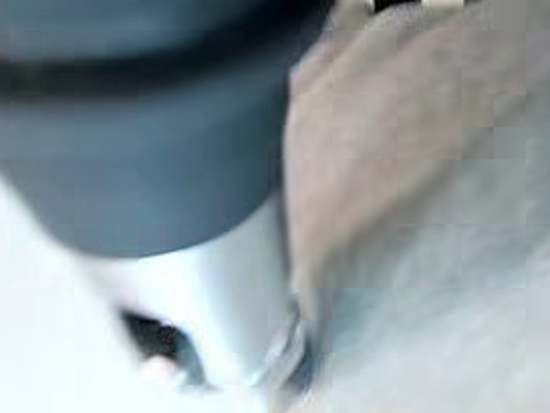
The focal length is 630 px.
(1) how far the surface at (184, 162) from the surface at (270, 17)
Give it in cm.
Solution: 1.7 centimeters
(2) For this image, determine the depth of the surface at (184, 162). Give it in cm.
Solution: 6.6 centimeters
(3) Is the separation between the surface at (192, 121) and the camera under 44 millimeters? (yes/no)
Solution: no
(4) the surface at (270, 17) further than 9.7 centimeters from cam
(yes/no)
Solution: no
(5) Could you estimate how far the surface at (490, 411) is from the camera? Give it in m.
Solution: 0.087 meters
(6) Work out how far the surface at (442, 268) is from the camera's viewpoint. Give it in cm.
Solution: 9.6 centimeters
